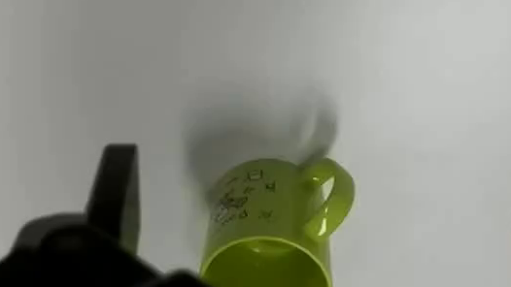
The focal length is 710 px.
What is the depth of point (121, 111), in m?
0.512
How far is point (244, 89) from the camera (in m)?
0.493
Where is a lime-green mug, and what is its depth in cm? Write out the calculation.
Position in the image: (276, 216)
Edge pixels: (209, 226), (328, 251)
Size in the image = √((328 - 209)² + (251 - 226)²) = 122 px
Physical size ≈ 7.8 cm
Depth = focal length · physical size / size in the image = 710 · 7.8 / 122 = 45.4 cm
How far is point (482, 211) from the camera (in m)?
0.513
